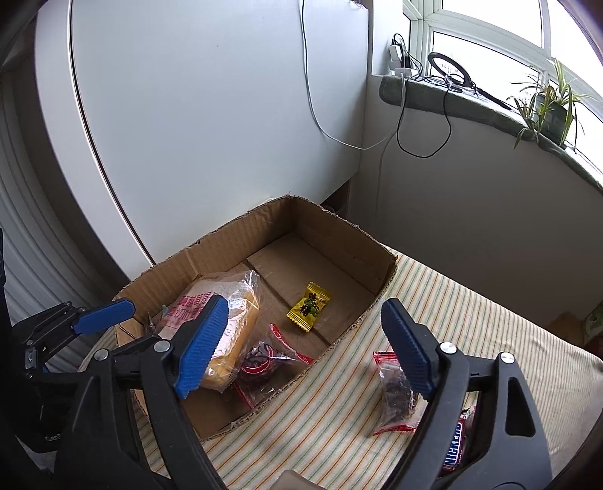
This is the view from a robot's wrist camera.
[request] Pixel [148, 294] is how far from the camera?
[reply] About 21.0 centimeters from the camera.
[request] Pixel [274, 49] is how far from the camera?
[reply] About 25.7 centimeters from the camera.
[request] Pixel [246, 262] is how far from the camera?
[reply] About 28.8 centimeters from the camera.
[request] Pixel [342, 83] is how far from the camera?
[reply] About 43.1 centimeters from the camera.
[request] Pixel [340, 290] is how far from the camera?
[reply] About 25.6 centimeters from the camera.
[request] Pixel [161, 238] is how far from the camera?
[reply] About 26.0 centimeters from the camera.
